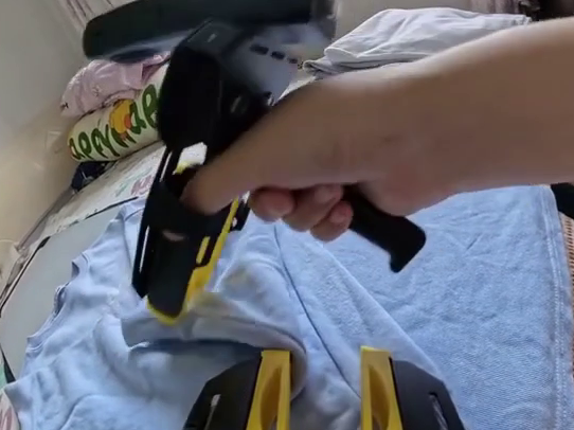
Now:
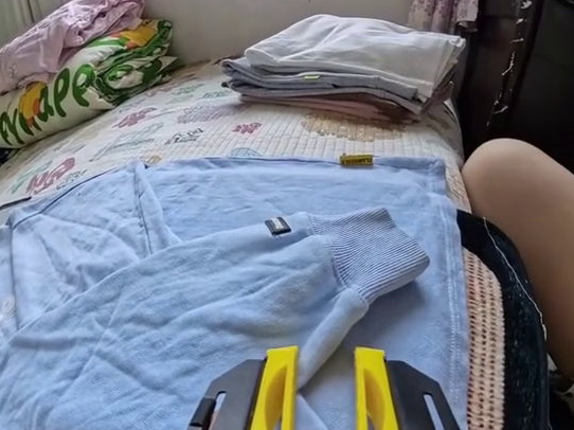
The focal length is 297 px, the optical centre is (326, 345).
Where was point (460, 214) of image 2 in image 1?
[554, 183]
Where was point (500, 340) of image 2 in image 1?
out of view
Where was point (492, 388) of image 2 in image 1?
out of view
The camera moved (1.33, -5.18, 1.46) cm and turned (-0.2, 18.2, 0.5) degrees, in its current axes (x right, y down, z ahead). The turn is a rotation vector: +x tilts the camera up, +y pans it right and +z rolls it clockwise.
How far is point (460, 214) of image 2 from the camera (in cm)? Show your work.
Same point in image 1: (554, 183)
Lens distortion: too large to triangulate
Depth ≈ 45.0 cm
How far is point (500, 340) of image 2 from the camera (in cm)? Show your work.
Same point in image 1: out of view, so can't triangulate
Depth ≈ 34.3 cm
